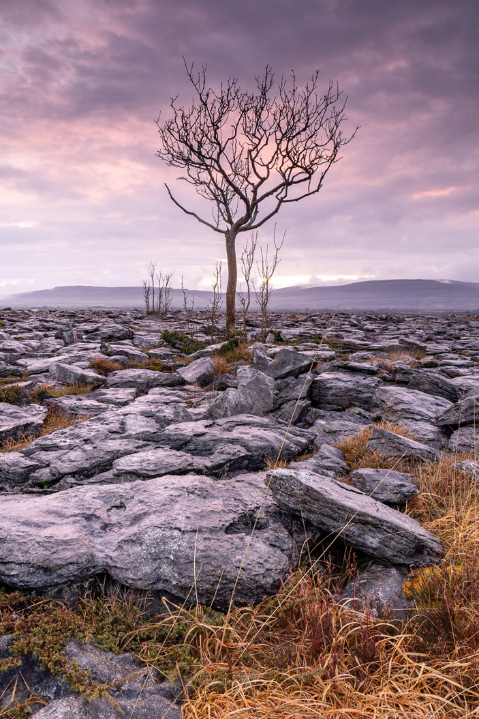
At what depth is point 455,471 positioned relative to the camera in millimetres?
5071

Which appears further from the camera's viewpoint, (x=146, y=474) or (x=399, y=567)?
(x=146, y=474)

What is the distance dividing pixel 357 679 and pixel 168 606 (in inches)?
57.4

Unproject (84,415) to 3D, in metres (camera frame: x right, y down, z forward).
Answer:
(-2.80, 1.01, 7.54)

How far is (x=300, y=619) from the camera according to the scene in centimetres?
310

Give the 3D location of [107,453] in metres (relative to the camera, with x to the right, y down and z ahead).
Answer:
(-1.73, 1.23, 5.50)

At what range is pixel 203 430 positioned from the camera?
619 centimetres

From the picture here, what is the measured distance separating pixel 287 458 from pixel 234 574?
2.67 m

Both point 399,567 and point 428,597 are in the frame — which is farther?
point 399,567

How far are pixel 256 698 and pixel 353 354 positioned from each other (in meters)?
12.4

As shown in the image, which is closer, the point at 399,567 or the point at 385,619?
the point at 385,619

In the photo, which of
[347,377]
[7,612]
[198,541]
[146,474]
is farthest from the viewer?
[347,377]

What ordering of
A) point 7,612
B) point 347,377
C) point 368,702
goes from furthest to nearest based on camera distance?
point 347,377 → point 7,612 → point 368,702

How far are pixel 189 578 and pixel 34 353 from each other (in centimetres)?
1160

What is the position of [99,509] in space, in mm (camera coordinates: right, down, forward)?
(-1364, 1458, 4101)

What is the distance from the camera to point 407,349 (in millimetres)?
16697

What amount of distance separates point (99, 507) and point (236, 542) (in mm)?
1433

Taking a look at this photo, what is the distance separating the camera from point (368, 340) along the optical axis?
68.8 ft

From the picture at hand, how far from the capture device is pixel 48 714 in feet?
7.59

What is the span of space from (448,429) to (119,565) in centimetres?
583

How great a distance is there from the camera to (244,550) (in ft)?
11.9

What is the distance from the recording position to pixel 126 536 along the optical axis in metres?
3.64

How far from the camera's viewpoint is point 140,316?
3677cm
